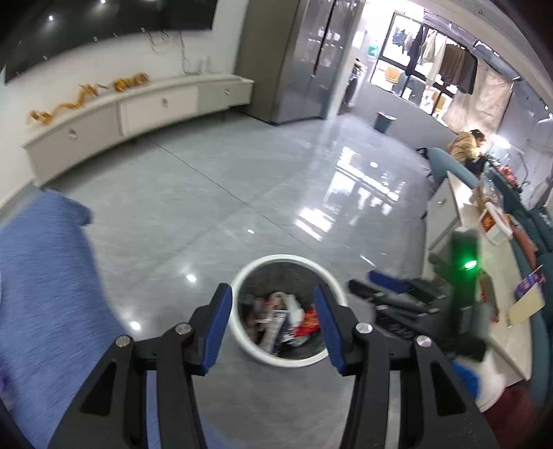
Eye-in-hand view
Along the camera's viewing axis, pixel (358,117) is 10.0 ft out.
The z-distance from the camera to pixel (422,198) is 5.0 ft.
In this image, the depth of pixel (167,68) is roughly 3.5 ft.
